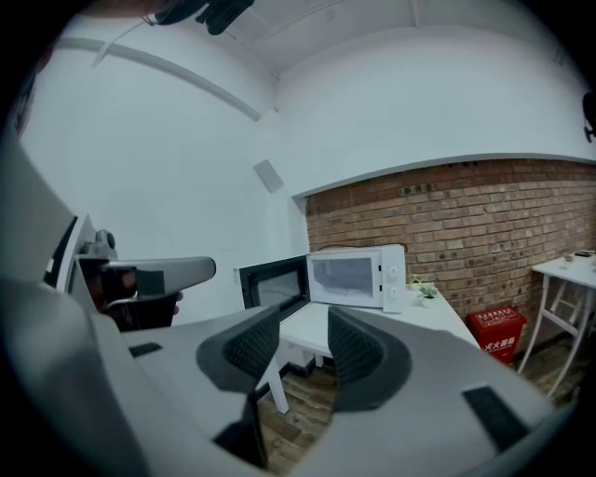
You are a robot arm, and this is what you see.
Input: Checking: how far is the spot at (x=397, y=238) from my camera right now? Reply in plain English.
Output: Roughly 74.8 cm.
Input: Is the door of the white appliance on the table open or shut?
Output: The door is open.
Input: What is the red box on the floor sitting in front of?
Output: The red box is in front of a brick wall.
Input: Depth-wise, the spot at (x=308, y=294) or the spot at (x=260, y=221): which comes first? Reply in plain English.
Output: Looks like the spot at (x=308, y=294).
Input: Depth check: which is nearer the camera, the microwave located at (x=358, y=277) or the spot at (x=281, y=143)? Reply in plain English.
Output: Looks like the microwave located at (x=358, y=277).
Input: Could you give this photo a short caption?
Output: Robot gripper facing a microwave
